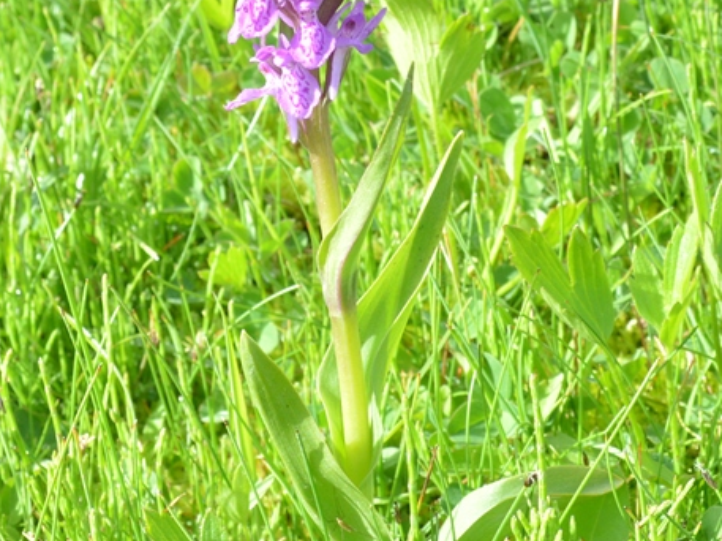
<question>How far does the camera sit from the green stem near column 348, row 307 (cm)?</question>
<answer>about 36.7 cm</answer>
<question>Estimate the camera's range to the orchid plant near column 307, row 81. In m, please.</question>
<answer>about 0.362 m</answer>
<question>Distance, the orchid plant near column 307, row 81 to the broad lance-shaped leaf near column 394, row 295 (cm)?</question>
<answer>about 4.4 cm</answer>
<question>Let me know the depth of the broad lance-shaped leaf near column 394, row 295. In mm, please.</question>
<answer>about 375 mm</answer>
